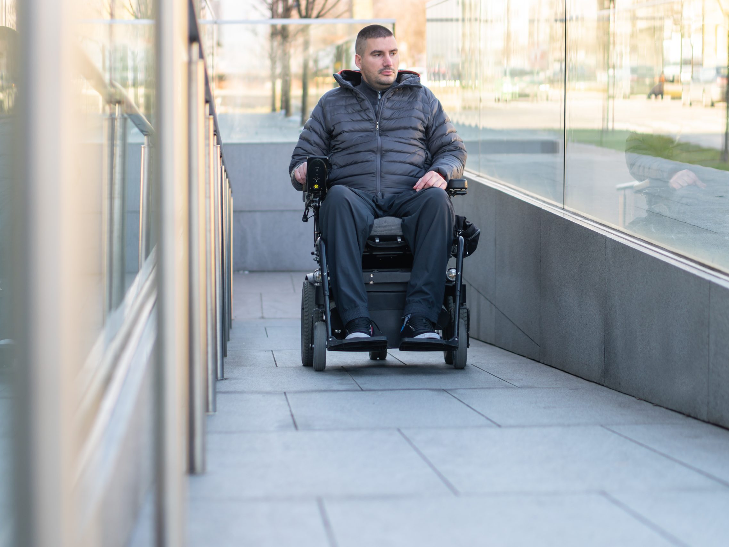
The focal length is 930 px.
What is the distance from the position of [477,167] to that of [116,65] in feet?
16.5

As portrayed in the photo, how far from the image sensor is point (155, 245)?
250 cm

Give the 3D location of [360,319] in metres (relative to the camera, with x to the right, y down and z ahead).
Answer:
(-0.02, 0.22, 4.35)

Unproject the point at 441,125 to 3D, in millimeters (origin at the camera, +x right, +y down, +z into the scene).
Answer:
(409, -786, 4947)

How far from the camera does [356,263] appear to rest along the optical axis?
4.41m

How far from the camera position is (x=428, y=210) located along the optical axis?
4452 millimetres

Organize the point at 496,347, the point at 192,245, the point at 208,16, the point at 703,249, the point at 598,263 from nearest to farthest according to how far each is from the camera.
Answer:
the point at 192,245 → the point at 703,249 → the point at 598,263 → the point at 496,347 → the point at 208,16

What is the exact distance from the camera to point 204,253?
9.21 ft

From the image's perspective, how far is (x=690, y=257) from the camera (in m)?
3.71

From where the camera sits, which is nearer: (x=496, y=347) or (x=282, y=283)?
(x=496, y=347)

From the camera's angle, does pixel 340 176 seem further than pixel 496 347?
No

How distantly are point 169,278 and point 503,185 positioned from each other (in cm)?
481

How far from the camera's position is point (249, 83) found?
11.0 meters

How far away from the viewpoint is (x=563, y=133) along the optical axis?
5.28m

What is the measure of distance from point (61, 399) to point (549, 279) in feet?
13.9

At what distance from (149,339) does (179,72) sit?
0.82 metres

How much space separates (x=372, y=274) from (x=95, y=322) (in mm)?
2721

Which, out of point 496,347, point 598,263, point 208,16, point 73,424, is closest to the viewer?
point 73,424

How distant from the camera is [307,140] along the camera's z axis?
16.1ft

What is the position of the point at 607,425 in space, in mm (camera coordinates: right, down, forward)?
(846, 530, 3240)

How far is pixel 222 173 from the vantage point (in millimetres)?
5313

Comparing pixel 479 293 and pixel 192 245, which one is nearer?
pixel 192 245

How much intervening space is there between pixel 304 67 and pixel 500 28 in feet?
16.2
